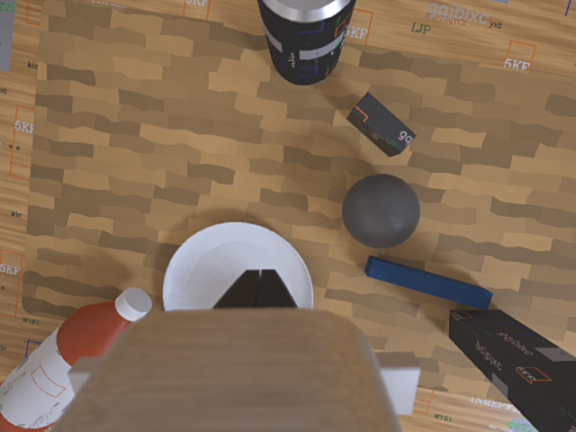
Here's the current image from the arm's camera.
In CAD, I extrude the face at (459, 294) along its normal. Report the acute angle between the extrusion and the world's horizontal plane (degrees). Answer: 90
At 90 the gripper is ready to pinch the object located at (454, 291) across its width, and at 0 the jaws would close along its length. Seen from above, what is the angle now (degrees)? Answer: 16
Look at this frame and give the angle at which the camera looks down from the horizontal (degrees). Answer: 83
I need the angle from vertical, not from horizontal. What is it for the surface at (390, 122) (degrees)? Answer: 90
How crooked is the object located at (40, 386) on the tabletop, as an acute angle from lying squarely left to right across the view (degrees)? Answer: 43
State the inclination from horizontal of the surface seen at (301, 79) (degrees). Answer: 90
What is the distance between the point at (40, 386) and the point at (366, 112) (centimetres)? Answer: 37.5
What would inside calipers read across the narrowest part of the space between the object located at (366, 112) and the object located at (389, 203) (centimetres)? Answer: 2.0
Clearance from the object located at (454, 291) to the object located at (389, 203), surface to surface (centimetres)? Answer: 1.7
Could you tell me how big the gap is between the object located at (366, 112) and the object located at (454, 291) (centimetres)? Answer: 10.0
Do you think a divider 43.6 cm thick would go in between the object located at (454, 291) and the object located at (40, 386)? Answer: No
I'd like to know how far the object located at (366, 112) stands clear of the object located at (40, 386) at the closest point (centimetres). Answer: 26.4
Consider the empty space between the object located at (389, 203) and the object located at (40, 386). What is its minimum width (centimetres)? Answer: 20.3
